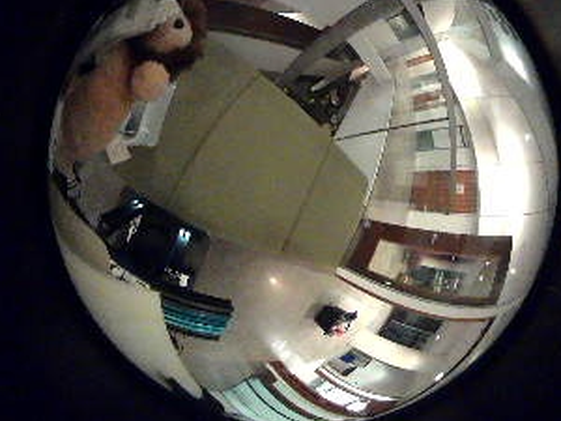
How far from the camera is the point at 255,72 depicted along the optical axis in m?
0.454

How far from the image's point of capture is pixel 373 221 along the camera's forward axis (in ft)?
6.004

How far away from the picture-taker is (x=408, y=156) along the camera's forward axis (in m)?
1.606

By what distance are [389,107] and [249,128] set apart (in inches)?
150.28

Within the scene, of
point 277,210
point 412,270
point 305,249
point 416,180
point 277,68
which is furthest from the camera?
point 277,68

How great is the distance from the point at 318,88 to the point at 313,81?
451 millimetres

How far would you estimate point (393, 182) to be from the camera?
5.670 ft

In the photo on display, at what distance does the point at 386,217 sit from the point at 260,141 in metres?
1.987

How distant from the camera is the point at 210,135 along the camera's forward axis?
47.5cm

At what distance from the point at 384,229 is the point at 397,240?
0.826 feet

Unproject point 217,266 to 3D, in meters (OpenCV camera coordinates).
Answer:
(-0.492, 0.456, 1.069)

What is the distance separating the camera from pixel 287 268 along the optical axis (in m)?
1.374

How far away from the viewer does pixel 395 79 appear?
2.159 m

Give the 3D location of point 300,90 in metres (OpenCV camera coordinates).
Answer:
(0.668, -4.862, 4.339)

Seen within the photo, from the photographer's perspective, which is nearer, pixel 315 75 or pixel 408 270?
pixel 408 270

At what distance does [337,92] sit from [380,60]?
8.195 ft

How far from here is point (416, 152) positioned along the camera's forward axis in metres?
1.505

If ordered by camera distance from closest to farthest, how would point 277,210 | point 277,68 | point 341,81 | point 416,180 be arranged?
point 277,210, point 416,180, point 277,68, point 341,81

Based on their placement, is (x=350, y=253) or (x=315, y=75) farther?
(x=315, y=75)

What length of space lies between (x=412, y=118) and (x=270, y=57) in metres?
4.940

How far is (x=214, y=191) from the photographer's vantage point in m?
0.542

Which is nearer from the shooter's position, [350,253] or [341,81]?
[350,253]

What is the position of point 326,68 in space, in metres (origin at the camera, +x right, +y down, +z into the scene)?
(1.710, -5.686, 3.539)
